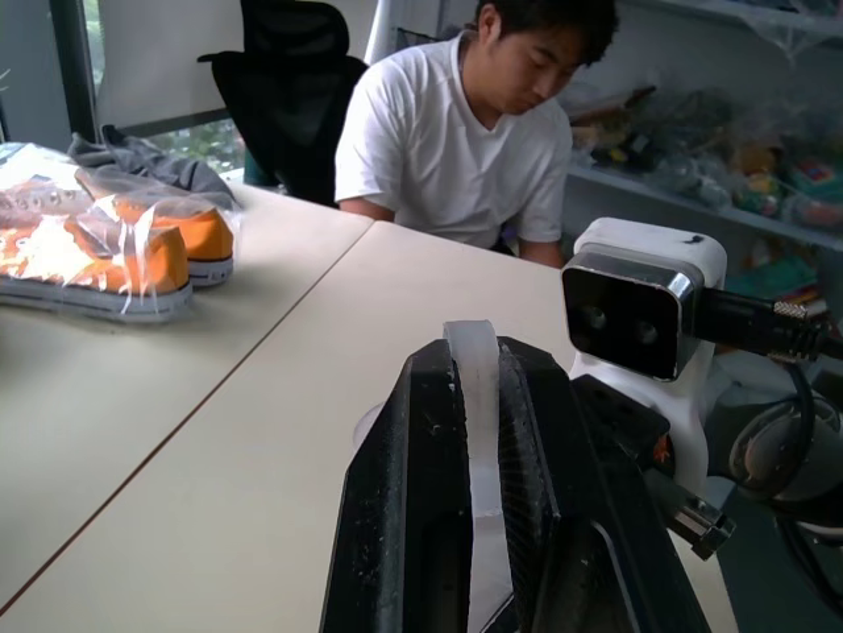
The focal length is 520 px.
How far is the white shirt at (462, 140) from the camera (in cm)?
101.9
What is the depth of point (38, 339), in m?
0.406
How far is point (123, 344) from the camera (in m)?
0.421
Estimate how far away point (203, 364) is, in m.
0.421
